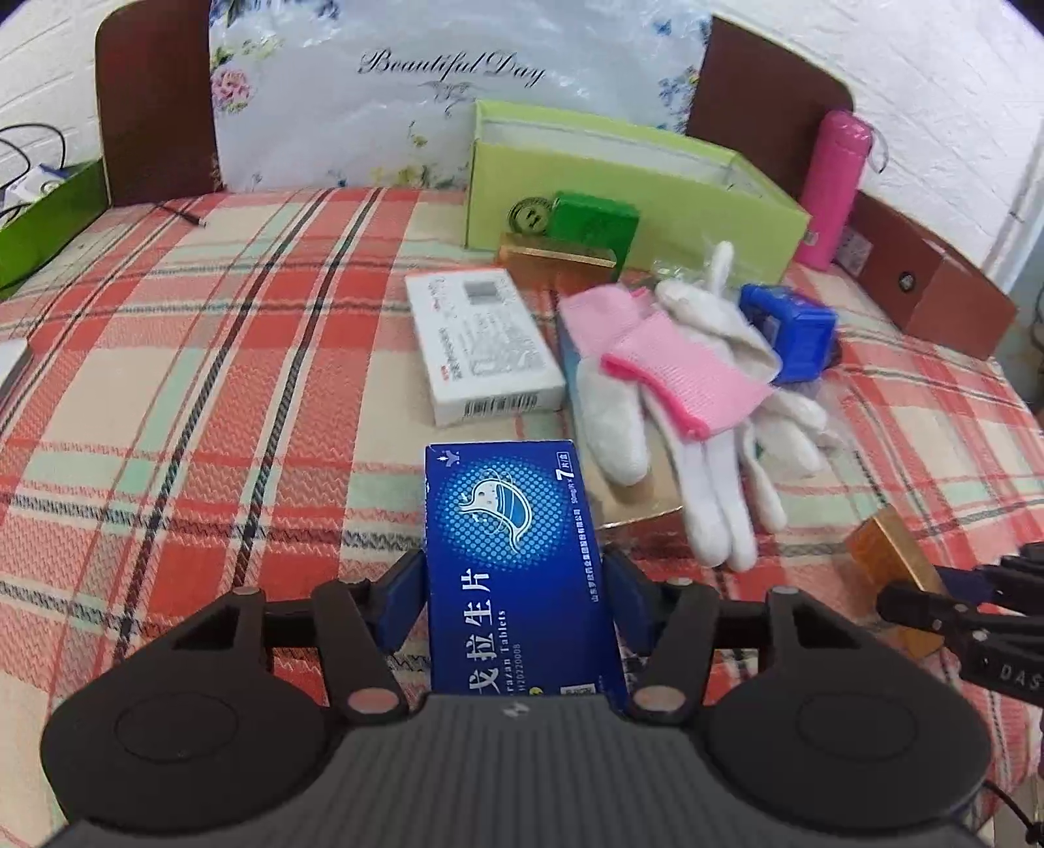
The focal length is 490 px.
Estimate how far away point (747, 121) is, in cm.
39.2
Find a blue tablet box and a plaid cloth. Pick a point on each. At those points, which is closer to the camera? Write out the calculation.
Blue tablet box: pixel (519, 568), depth ≈ 14.2 cm
Plaid cloth: pixel (196, 392), depth ≈ 22.3 cm
Comparison: 14.2 < 22.3
Answer: blue tablet box
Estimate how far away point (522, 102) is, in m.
0.38
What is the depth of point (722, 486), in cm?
20.2
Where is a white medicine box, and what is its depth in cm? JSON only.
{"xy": [483, 346], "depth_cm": 24.8}
